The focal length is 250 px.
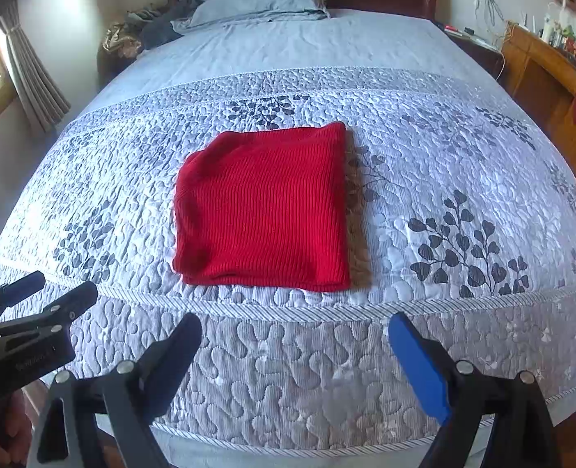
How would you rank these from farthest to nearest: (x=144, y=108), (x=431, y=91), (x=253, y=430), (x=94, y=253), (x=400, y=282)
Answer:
(x=144, y=108) > (x=431, y=91) > (x=94, y=253) > (x=400, y=282) > (x=253, y=430)

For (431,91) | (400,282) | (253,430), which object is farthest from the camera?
(431,91)

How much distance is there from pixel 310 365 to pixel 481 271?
9.40 inches

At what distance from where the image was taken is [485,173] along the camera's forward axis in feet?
1.055

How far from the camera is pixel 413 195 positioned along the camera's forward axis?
0.316 metres

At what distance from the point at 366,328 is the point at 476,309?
0.142m

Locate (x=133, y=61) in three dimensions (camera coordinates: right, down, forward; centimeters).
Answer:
(-87.6, -99.1, 97.1)

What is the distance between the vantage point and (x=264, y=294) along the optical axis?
27.2 centimetres

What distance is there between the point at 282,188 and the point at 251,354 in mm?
195

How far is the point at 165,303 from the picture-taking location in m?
0.277

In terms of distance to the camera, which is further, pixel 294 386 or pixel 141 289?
pixel 141 289

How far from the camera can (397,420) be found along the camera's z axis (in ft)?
0.601

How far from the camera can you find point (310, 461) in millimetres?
175

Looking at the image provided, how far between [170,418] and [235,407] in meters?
0.086

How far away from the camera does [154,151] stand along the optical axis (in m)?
0.471

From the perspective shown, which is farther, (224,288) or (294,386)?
(224,288)

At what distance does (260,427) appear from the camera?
0.196 m

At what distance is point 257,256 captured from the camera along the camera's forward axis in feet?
0.885

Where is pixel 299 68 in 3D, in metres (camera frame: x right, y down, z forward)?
(0.029, -0.473, 0.604)

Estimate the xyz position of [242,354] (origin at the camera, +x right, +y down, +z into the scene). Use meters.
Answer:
(-0.049, 0.124, 0.237)

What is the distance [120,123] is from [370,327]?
0.798 m

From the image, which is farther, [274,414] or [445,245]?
[445,245]

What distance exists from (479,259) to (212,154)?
0.411m
